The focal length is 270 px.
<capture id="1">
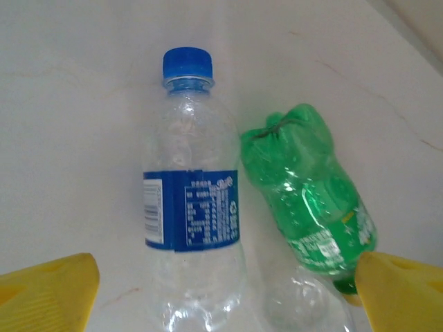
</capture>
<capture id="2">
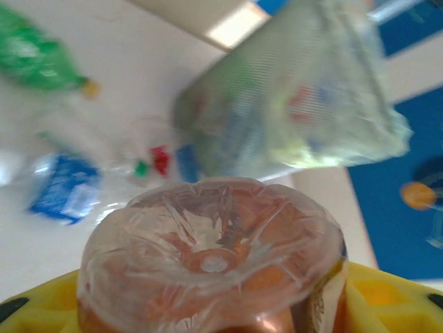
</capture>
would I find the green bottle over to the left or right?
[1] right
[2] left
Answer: 2
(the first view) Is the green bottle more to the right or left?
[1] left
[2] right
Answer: 2
